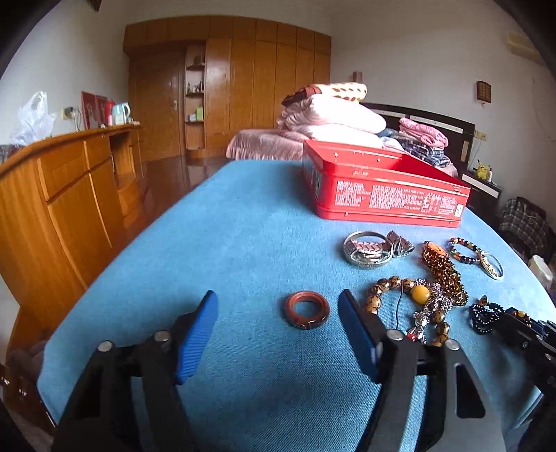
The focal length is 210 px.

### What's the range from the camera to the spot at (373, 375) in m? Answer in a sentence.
The camera is separated from the spot at (373, 375) by 0.06 metres.

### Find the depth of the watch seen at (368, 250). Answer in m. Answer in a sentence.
The camera is separated from the watch seen at (368, 250) by 0.18 metres.

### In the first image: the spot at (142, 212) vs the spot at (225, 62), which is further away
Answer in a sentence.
As for the spot at (142, 212) and the spot at (225, 62), the farther away is the spot at (225, 62).

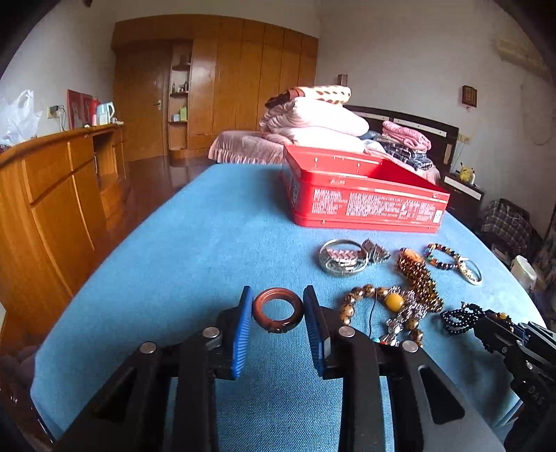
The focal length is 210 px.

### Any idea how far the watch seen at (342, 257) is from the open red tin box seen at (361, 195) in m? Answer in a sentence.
The estimated distance from the open red tin box seen at (361, 195) to the watch seen at (342, 257) is 0.09 metres.

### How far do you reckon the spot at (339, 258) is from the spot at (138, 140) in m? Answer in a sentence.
In the real scene, the spot at (339, 258) and the spot at (138, 140) are separated by 3.92 metres, point to point.

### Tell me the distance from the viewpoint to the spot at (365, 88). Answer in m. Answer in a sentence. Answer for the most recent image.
The camera is separated from the spot at (365, 88) by 2.44 metres.

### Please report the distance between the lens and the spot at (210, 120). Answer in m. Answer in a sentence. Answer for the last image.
From where the picture was taken, the spot at (210, 120) is about 2.84 metres away.

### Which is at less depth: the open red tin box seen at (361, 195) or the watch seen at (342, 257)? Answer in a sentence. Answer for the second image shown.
From the camera's viewpoint, the closer of the open red tin box seen at (361, 195) and the watch seen at (342, 257) is the watch.

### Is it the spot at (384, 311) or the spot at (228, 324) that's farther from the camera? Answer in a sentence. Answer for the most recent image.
From the camera's viewpoint, the farther of the spot at (384, 311) and the spot at (228, 324) is the spot at (384, 311).

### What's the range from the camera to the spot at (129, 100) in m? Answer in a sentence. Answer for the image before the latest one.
Seen from the camera, the spot at (129, 100) lies at a depth of 2.37 metres.

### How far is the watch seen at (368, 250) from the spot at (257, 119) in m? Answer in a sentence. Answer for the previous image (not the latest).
The estimated distance from the spot at (257, 119) to the watch seen at (368, 250) is 3.52 metres.

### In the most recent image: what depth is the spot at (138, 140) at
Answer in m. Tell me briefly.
The camera depth at the spot at (138, 140) is 2.78 metres.

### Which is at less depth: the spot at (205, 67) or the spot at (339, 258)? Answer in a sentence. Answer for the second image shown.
Of the spot at (205, 67) and the spot at (339, 258), the shallower in depth is the spot at (339, 258).

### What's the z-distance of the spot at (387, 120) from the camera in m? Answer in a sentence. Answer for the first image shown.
The range from the camera to the spot at (387, 120) is 2.39 metres.

